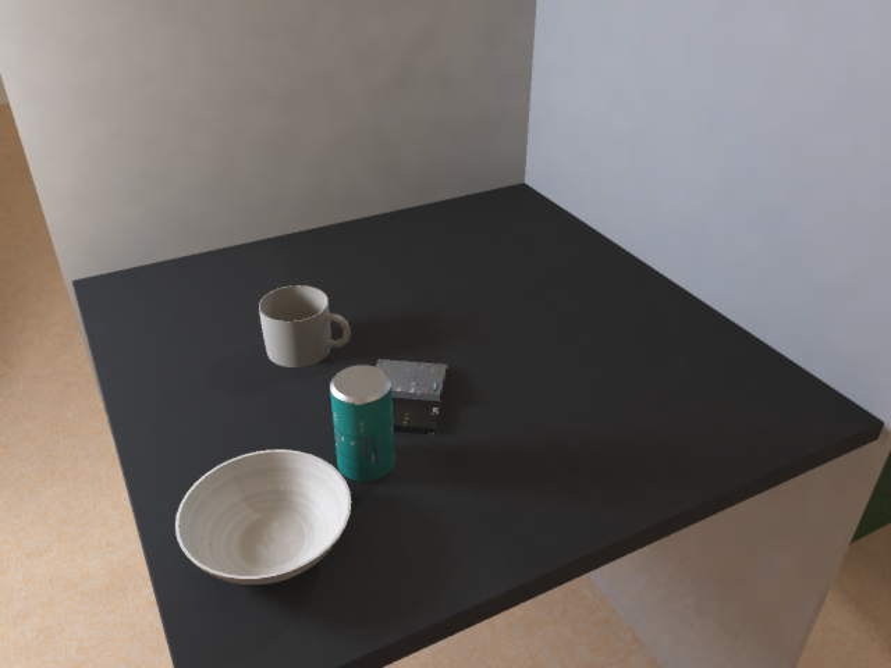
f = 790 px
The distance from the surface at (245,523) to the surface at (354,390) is 183 millimeters.
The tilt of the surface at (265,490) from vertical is 48°.
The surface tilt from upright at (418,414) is 90°.
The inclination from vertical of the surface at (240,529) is 85°.
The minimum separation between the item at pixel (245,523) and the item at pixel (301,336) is 218 millimeters.
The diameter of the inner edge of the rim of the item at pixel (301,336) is 90 millimeters.
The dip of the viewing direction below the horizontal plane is 34°.
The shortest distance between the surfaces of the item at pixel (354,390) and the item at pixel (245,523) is 29 millimeters.
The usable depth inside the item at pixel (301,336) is 74 millimeters.
